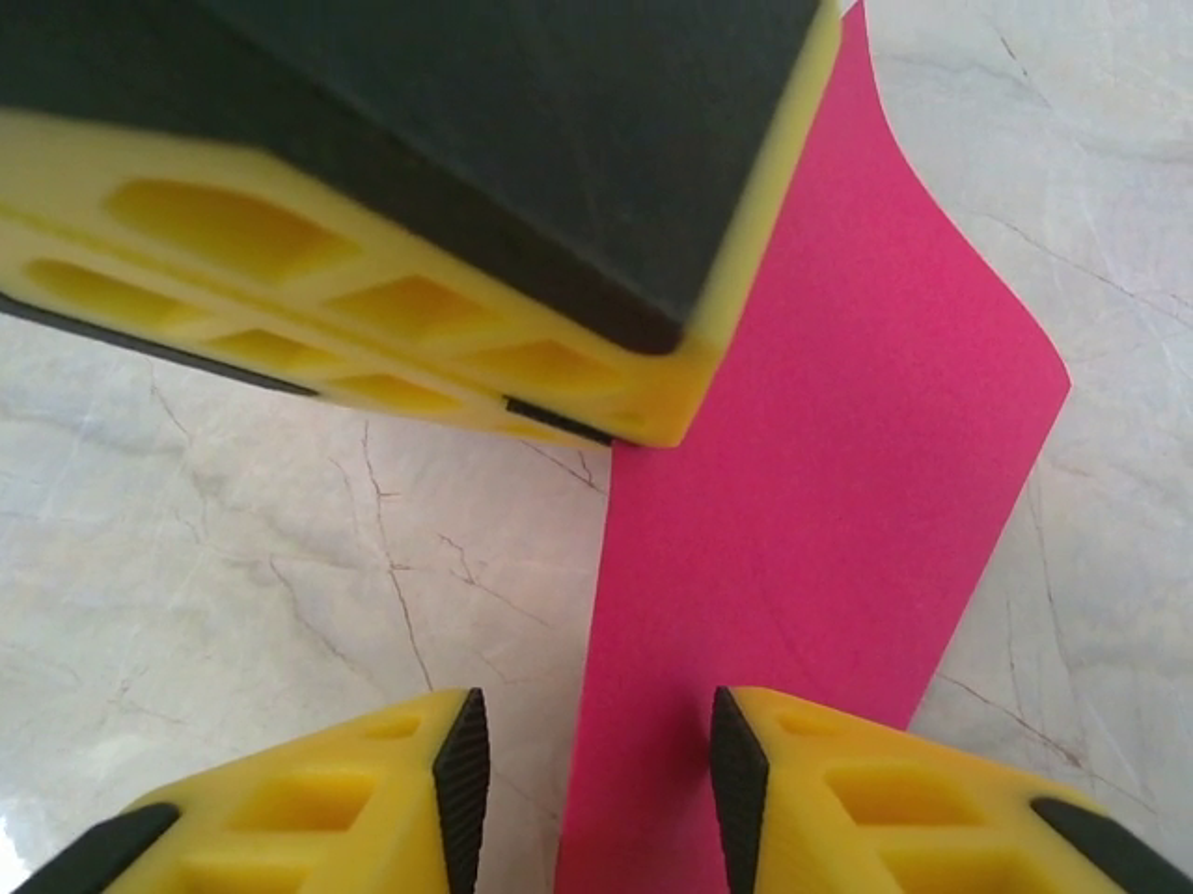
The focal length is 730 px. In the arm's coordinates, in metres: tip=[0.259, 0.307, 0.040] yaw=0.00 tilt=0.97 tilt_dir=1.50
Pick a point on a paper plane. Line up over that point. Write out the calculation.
Paper plane: at (821, 505)
Where the gripper would land: (594, 734)
Offset right in the picture ≈ 0.042 m
Offset up in the picture ≈ 0.040 m
Picture right, in the arm's axes = (cos(yaw), sin(yaw)) = (cos(0.00), sin(0.00)) = (1.000, 0.000)
Picture up, in the arm's axes = (-sin(yaw), cos(yaw)) = (0.000, 1.000)
Move = offset right × picture right + offset up × picture up = 0.042 × (1.000, 0.000) + 0.040 × (0.000, 1.000) = (0.042, 0.040) m
Goal = tip + move = (0.259, 0.307) + (0.042, 0.040) = (0.301, 0.347) m
Length of the move = √(0.042² + 0.040²) = 0.058 m
Lined up to begin with (within 0.02 m)? 0.058 ≥ 0.02, so no
